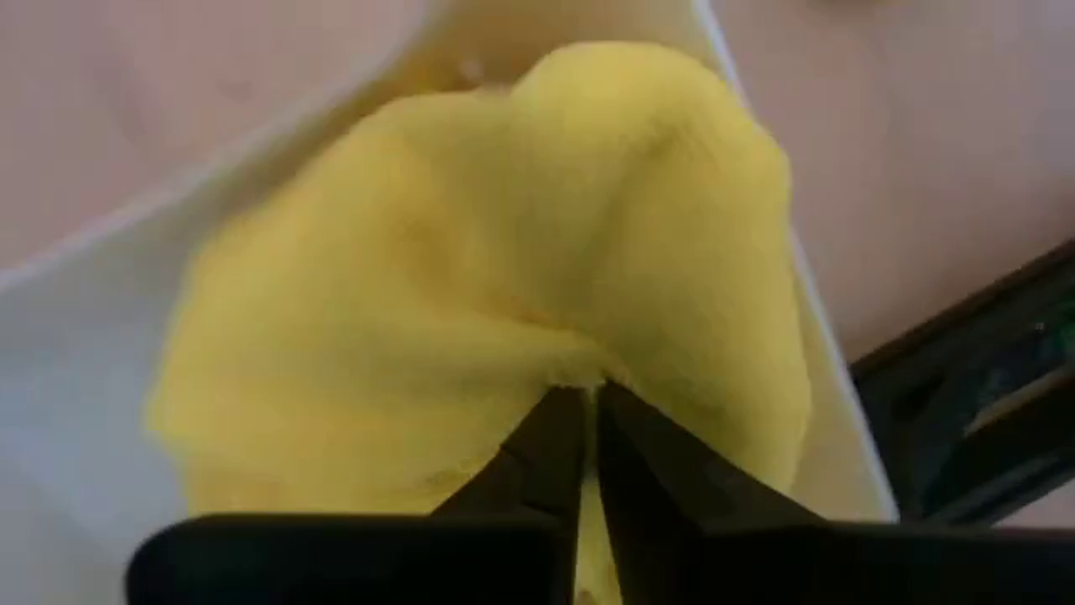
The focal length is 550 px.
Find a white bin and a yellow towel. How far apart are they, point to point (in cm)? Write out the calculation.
White bin: pixel (88, 478), depth ≈ 14.6 cm
Yellow towel: pixel (524, 242), depth ≈ 10.6 cm
Difference across the image ≈ 13.3 cm
Depth difference = 14.6 - 10.6 = 4.0 cm
Distance = sqrt(difference across the image^2 + depth difference^2) = sqrt(13.3^2 + 4.0^2) = 13.9 cm
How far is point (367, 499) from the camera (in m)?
0.113
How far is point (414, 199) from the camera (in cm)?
10.6
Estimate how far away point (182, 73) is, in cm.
12.8
